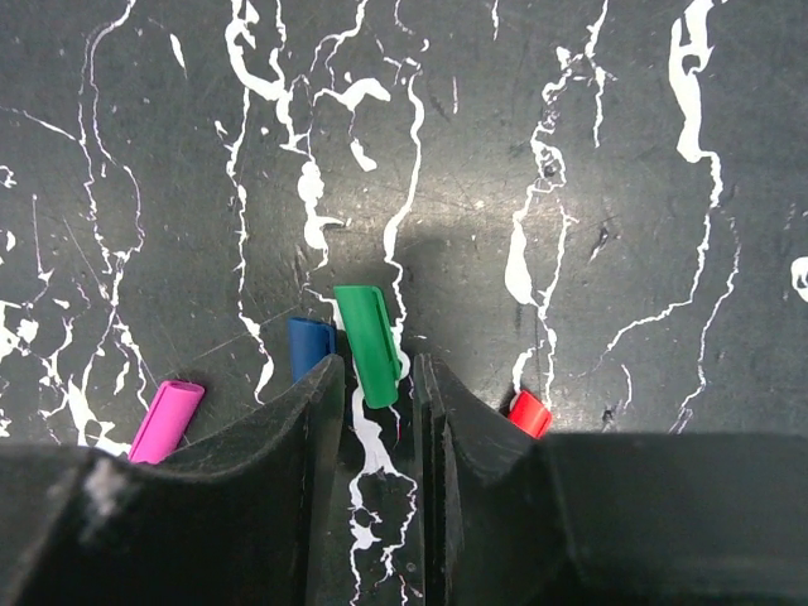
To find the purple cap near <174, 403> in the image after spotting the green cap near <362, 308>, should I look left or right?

Left

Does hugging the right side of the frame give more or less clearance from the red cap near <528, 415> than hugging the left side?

Less

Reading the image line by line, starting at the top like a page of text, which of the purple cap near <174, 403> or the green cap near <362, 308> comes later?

The purple cap

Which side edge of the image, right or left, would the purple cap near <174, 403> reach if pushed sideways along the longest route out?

Right

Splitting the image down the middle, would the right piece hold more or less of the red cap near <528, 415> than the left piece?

More

